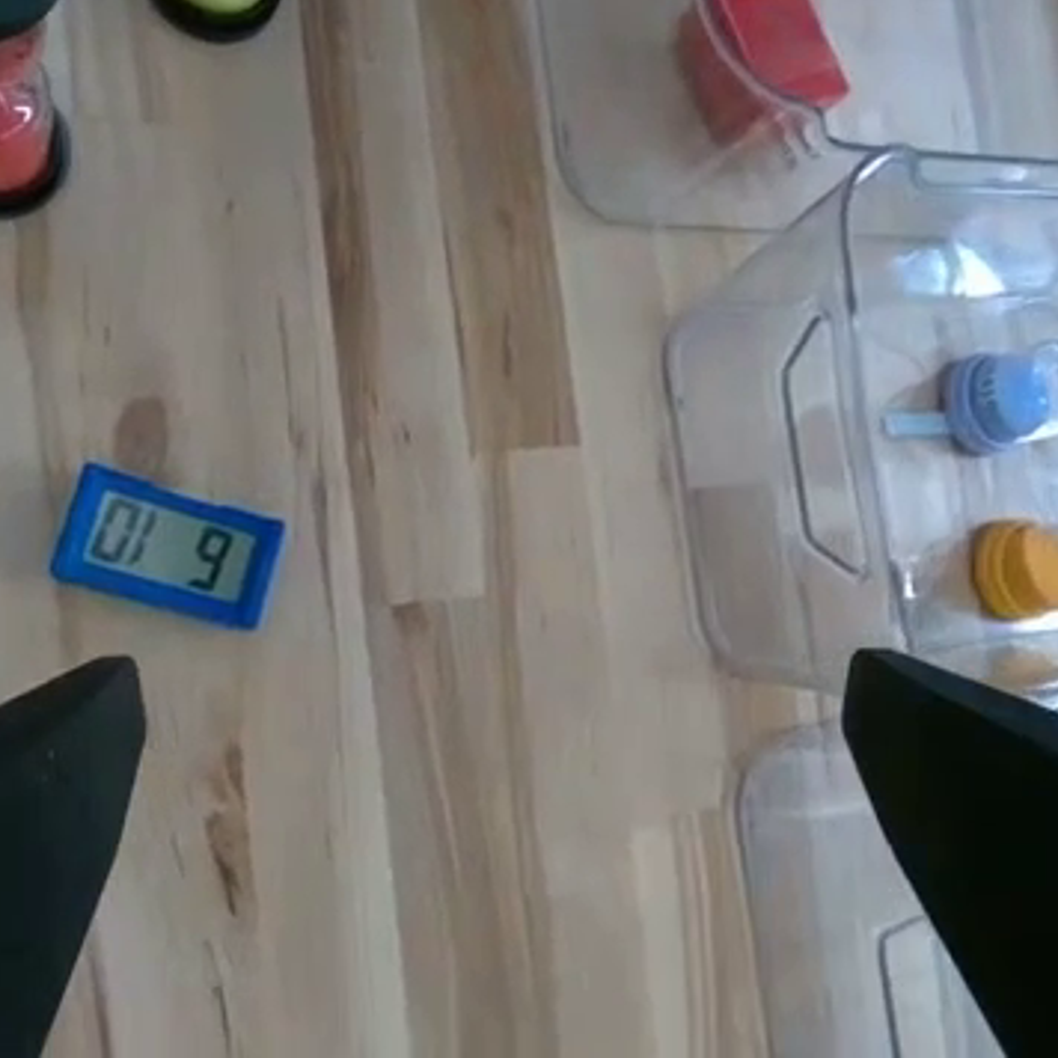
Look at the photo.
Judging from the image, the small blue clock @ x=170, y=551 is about 6.1 cm long.
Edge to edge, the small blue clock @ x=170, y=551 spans 3.3 cm.
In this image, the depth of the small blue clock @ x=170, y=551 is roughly 28.9 cm.
